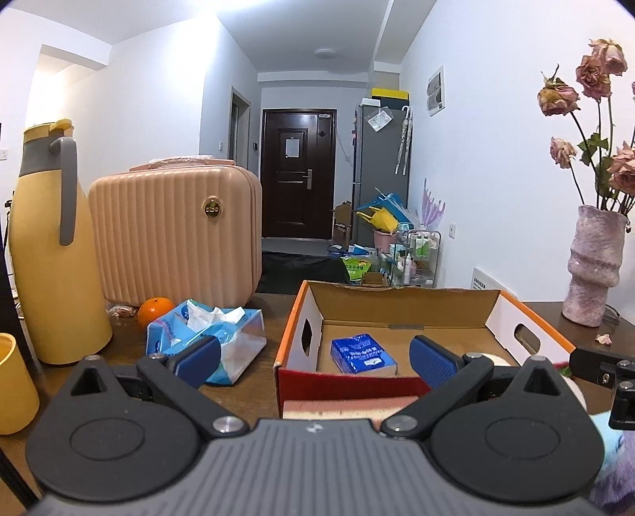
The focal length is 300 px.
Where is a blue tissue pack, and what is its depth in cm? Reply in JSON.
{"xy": [363, 353], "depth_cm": 33.1}
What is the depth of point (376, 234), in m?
2.75
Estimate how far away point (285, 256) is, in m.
1.30
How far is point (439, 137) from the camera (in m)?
1.89
